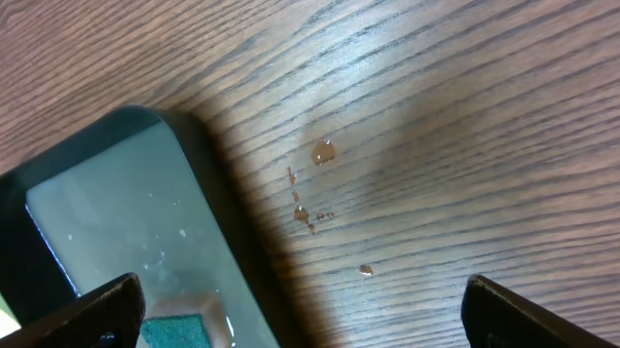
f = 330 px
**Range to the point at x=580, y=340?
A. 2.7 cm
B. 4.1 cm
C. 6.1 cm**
C

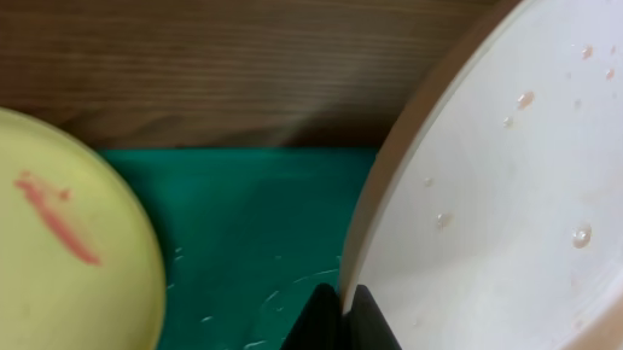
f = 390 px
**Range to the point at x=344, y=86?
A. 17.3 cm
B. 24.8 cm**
B

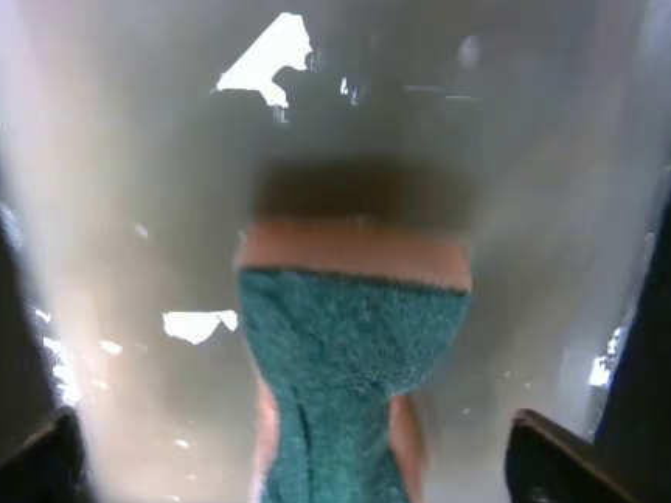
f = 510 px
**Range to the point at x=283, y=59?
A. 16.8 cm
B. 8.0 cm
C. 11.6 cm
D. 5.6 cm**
C

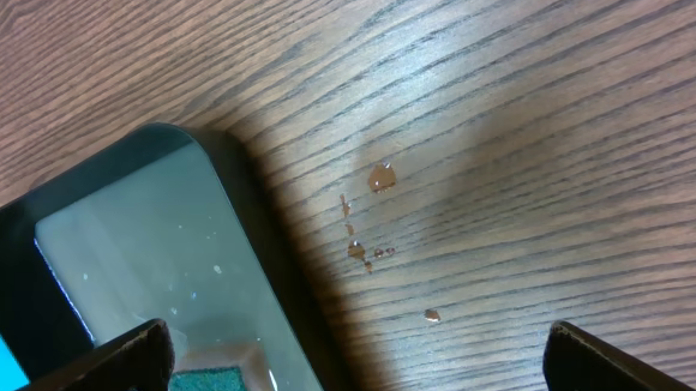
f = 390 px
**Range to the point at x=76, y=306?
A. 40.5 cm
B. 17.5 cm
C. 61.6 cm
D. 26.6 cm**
D

